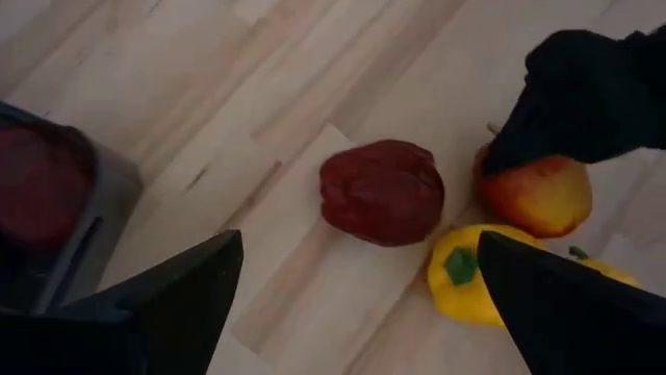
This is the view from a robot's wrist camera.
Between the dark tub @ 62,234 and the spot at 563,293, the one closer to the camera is the spot at 563,293.
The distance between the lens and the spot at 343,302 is 11 inches.
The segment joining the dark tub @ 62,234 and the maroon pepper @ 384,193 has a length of 7 inches.
